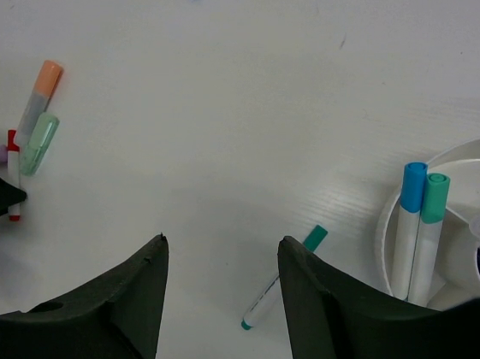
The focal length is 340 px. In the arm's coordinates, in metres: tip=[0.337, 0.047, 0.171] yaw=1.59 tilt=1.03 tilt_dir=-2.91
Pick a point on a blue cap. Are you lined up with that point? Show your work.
Blue cap: pixel (414, 170)
Where the gripper would land, going straight down: (289, 240)
Gap right in the picture ≈ 0.092 m
Gap up in the picture ≈ 0.041 m
Picture right, in the arm's axes = (cos(yaw), sin(yaw)) = (cos(1.59), sin(1.59)) = (-0.019, 1.000)
Picture up, in the arm's axes = (-sin(yaw), cos(yaw)) = (-1.000, -0.019)
Move = gap right × picture right + gap up × picture up = 0.092 × (-0.019, 1.000) + 0.041 × (-1.000, -0.019) = (-0.043, 0.091) m
New position = tip + move = (0.337, 0.047) + (-0.043, 0.091) = (0.294, 0.138) m
Distance to move = √((-0.043)² + 0.091²) = 0.101 m
Lined up (within 0.02 m)? 0.101 ≥ 0.02, so no
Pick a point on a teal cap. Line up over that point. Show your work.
Teal cap: pixel (437, 183)
Where the gripper would land, going straight down: (289, 240)
Gap right in the picture ≈ 0.103 m
Gap up in the picture ≈ 0.032 m
Picture right, in the arm's axes = (cos(yaw), sin(yaw)) = (cos(1.59), sin(1.59)) = (-0.019, 1.000)
Picture up, in the arm's axes = (-sin(yaw), cos(yaw)) = (-1.000, -0.019)
Move = gap right × picture right + gap up × picture up = 0.103 × (-0.019, 1.000) + 0.032 × (-1.000, -0.019) = (-0.034, 0.102) m
New position = tip + move = (0.337, 0.047) + (-0.034, 0.102) = (0.303, 0.149) m
Distance to move = √((-0.034)² + 0.102²) = 0.108 m
Lined up before the move (within 0.02 m)? 0.108 ≥ 0.02, so no
